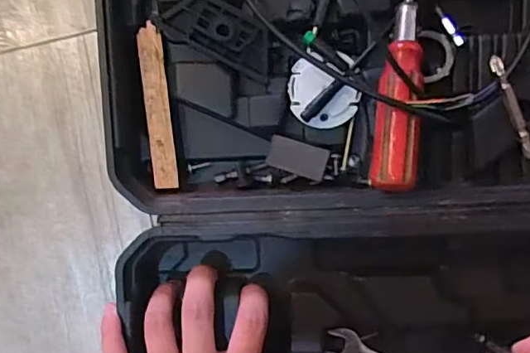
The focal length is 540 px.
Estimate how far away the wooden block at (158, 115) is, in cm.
36.1
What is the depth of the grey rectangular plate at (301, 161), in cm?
35.4
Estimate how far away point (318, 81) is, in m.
0.34
